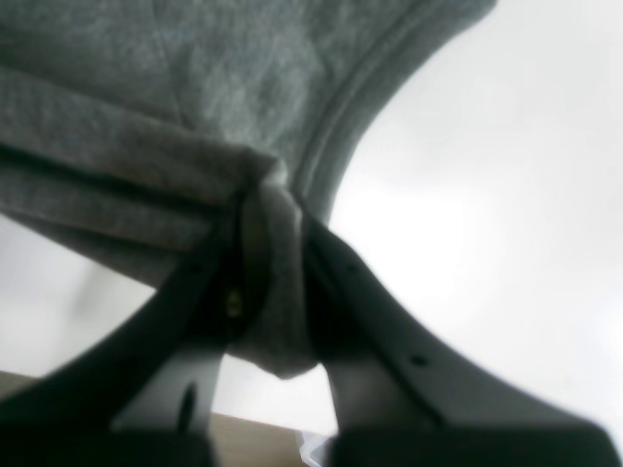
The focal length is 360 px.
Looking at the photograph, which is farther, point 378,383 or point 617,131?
point 617,131

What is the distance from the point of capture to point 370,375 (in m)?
0.07

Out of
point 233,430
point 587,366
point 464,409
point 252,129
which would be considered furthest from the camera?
point 233,430

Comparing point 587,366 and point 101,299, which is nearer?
point 101,299

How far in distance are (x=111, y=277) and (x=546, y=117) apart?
8.92 inches

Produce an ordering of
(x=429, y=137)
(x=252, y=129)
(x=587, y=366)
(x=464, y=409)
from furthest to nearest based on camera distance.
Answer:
1. (x=587, y=366)
2. (x=429, y=137)
3. (x=252, y=129)
4. (x=464, y=409)

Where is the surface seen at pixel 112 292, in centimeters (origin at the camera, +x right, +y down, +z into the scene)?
(-9.6, 2.8, 16.2)

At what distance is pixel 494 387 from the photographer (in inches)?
2.21

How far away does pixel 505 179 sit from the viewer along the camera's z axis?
0.637 ft

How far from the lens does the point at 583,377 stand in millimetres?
264

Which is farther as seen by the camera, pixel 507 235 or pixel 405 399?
pixel 507 235

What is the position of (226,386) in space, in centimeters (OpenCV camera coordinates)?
(-4.8, 8.6, 19.6)

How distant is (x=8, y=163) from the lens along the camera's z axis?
103mm

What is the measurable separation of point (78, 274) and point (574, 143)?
256mm

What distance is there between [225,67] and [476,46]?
11.6cm

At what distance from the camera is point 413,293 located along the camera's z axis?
20.3 cm

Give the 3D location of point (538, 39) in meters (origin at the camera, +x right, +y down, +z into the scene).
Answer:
(0.103, -0.089, 0.174)

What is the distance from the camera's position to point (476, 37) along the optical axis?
166mm

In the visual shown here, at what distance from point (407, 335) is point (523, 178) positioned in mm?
167

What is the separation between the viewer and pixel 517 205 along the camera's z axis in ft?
0.66

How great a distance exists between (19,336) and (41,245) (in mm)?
51

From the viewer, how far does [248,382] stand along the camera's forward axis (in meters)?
0.20

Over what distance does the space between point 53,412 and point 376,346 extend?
0.161 feet
